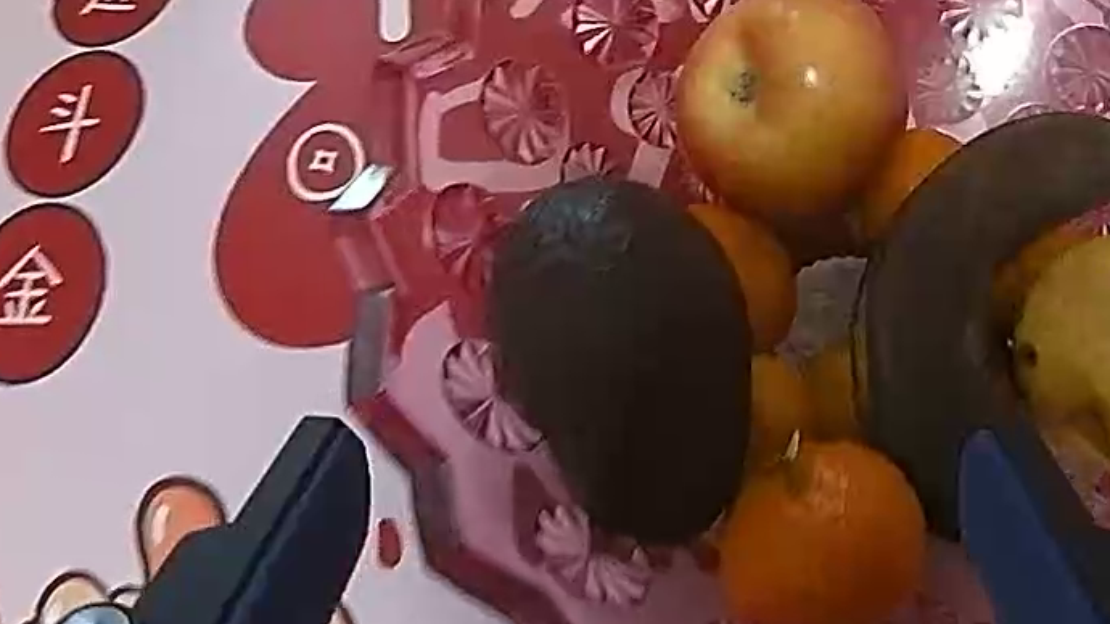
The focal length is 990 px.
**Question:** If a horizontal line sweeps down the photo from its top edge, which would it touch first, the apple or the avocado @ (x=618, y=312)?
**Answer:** the apple

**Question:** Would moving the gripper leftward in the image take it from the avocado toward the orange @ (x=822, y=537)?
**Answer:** no

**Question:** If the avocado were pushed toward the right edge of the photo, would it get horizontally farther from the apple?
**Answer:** no

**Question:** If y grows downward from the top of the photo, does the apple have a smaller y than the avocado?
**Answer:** yes

